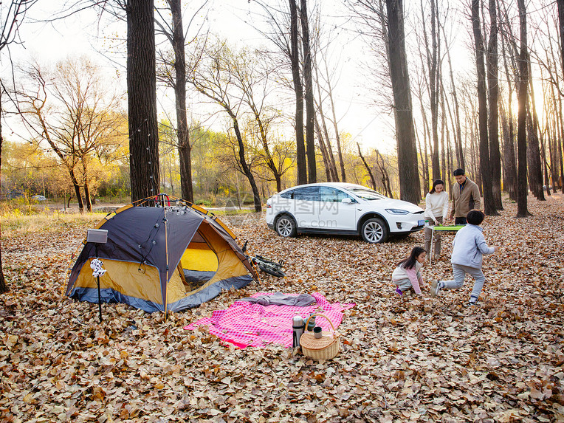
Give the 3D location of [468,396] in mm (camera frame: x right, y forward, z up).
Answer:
(1593, 2930, -1583)

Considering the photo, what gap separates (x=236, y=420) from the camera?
285cm

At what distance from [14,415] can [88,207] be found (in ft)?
78.0

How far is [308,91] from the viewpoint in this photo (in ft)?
45.4

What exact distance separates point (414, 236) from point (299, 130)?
654cm

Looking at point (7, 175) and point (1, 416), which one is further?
point (7, 175)

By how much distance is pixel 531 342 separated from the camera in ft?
12.3

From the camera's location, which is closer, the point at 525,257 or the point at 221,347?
the point at 221,347

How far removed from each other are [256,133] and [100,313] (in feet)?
62.2

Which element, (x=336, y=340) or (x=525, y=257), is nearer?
(x=336, y=340)

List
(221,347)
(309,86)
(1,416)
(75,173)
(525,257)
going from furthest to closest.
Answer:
(75,173) > (309,86) > (525,257) > (221,347) > (1,416)

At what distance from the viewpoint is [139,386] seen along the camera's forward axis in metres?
3.33

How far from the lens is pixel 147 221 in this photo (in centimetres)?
570

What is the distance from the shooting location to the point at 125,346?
4.10 metres

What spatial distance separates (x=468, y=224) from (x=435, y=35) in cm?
1711

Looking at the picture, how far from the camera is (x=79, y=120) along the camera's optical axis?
830 inches

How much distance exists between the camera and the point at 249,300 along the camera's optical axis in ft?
18.4

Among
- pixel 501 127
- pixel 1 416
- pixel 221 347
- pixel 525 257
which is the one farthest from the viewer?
pixel 501 127

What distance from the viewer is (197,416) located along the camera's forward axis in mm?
2930

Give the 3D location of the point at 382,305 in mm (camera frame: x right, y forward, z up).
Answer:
(1507, 5168, -1424)

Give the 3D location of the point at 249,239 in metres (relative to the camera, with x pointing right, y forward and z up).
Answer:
(-1.04, 10.84, -0.89)

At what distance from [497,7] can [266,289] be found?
1341 cm

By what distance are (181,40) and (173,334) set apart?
37.8 feet
